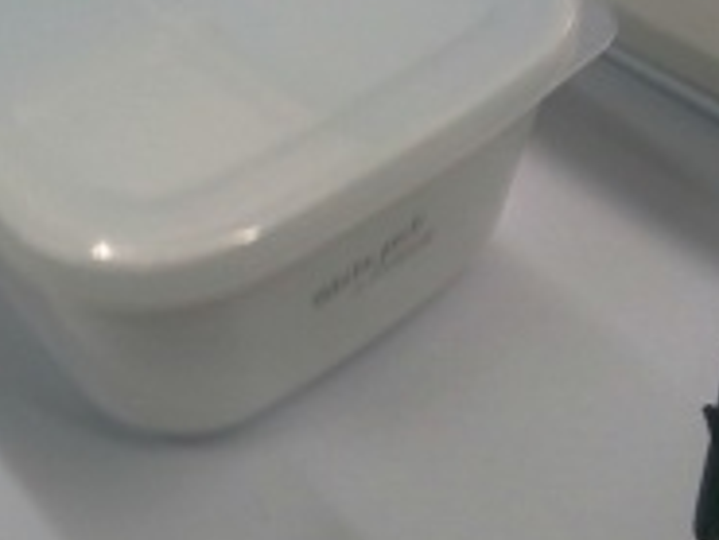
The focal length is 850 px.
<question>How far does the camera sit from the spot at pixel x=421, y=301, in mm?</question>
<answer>188</answer>
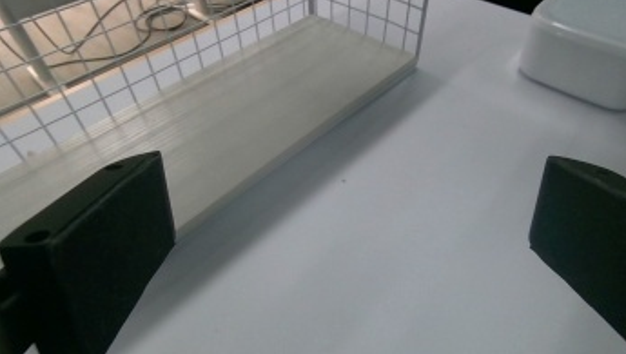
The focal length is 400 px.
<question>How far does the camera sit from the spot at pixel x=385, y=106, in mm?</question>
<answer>377</answer>
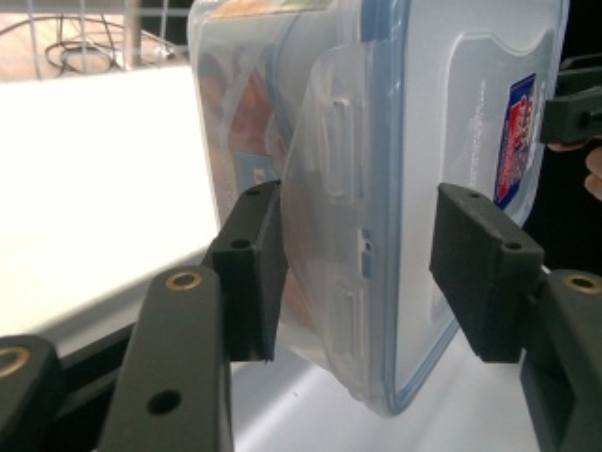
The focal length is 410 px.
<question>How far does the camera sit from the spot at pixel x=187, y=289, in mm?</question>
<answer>76</answer>
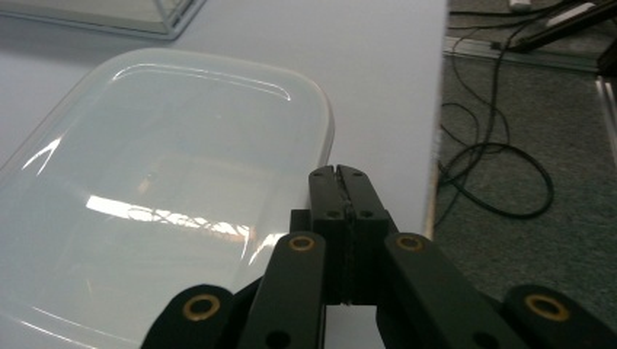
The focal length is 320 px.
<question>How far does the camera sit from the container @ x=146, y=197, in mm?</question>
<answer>182</answer>
